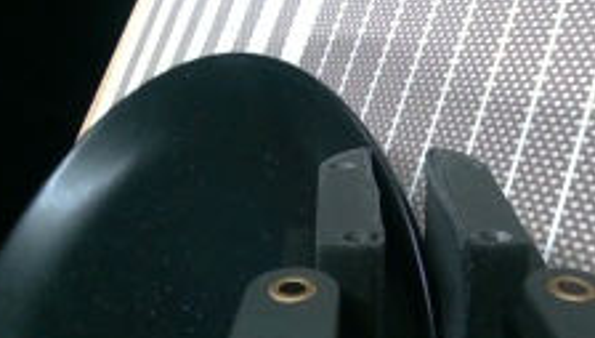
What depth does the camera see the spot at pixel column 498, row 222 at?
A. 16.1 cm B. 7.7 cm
B
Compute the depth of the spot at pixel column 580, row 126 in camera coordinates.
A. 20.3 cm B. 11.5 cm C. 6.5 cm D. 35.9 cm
B
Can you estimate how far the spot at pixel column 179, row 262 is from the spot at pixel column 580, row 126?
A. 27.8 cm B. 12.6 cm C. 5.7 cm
B
